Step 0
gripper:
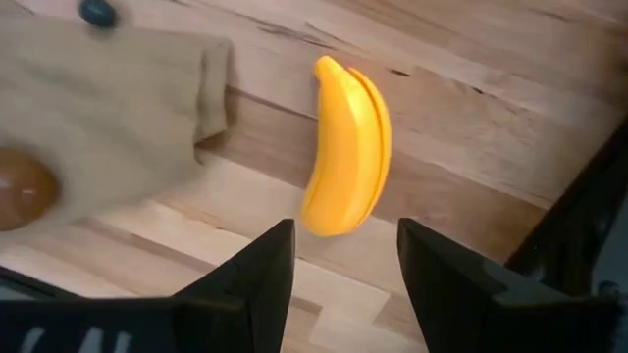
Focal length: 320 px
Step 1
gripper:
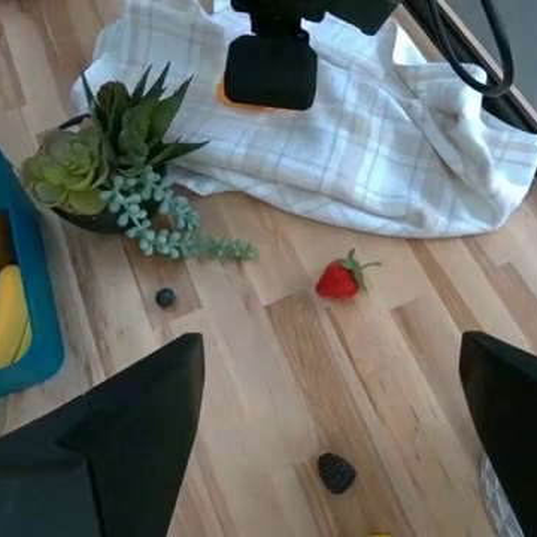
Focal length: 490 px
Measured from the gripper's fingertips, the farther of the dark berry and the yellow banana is the yellow banana.
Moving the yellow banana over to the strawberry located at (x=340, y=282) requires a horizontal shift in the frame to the right.
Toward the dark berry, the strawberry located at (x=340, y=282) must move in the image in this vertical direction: down.
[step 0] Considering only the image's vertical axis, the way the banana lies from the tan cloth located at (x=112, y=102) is down.
